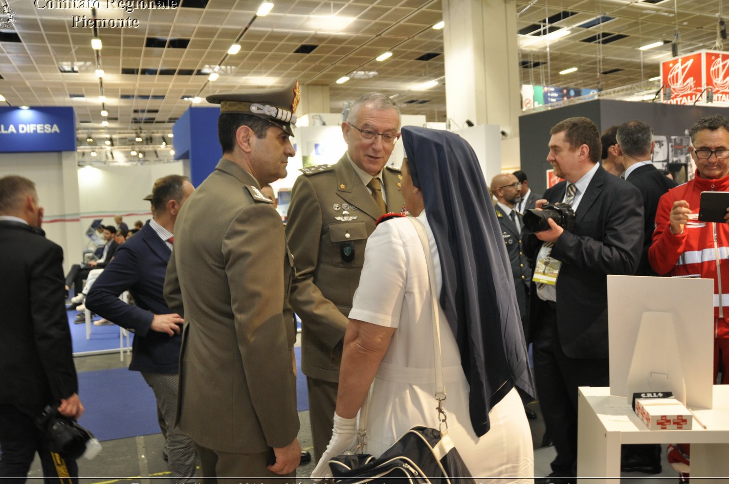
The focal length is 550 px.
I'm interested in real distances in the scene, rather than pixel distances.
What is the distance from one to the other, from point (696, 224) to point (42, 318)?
2.58 m

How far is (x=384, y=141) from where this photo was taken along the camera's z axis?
2.10 metres

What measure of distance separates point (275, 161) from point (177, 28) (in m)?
8.72

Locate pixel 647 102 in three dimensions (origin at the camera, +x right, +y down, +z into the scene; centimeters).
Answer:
(280, -138, 547)

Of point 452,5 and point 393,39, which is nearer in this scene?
point 452,5

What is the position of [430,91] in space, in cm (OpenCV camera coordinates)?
(201, -457, 1673)

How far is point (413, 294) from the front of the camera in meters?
1.29

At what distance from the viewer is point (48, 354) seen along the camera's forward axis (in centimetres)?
170

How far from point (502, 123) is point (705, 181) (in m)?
6.46

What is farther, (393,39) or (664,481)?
(393,39)

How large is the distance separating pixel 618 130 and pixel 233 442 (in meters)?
2.88

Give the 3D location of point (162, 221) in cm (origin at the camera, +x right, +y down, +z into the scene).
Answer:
(-94, -9, 258)

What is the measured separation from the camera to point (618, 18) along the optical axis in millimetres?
10686

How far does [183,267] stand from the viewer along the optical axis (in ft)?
4.99

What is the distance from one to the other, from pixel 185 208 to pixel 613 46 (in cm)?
1358

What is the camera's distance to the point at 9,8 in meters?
1.67

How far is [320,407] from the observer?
2102 millimetres

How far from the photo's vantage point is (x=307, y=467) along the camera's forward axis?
3.11m

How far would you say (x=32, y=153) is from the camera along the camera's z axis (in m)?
1.68

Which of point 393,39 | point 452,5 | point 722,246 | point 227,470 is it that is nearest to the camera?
point 227,470

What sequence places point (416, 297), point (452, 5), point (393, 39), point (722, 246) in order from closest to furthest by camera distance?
point (416, 297) → point (722, 246) → point (452, 5) → point (393, 39)

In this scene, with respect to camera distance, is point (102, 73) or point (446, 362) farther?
point (102, 73)

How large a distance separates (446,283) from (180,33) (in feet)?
31.4
